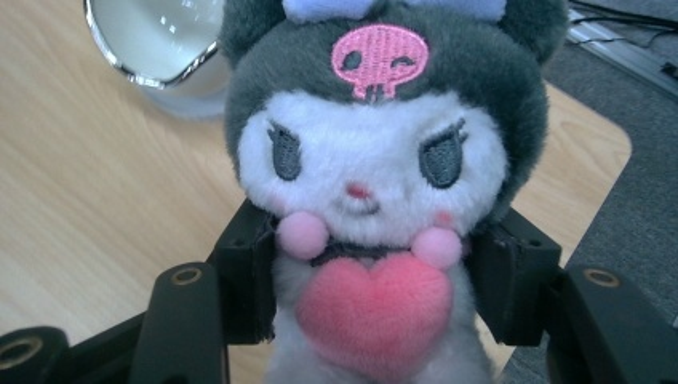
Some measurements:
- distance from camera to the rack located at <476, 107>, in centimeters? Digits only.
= No rack in view
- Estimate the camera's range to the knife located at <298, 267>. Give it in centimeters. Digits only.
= Not in the image
